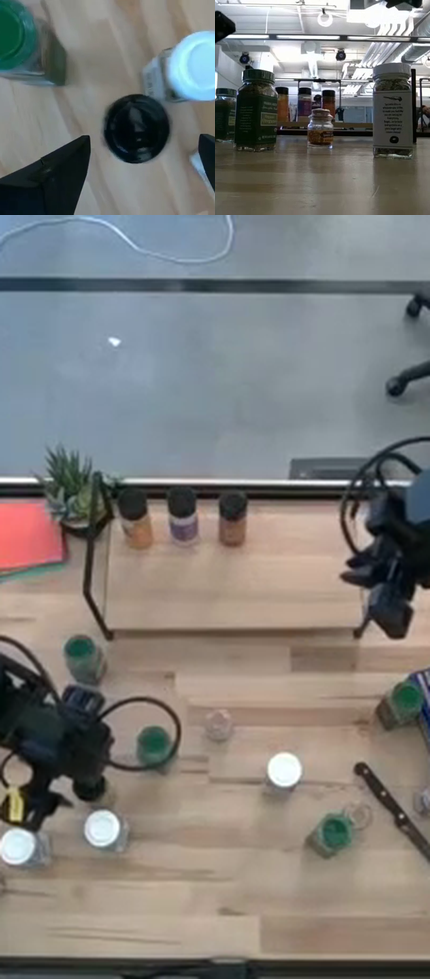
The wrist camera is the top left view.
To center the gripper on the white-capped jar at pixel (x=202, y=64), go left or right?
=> right
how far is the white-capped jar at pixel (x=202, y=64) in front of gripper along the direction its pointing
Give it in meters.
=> about 0.029 m
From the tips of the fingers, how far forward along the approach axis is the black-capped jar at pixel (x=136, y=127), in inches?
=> about 0.5 in
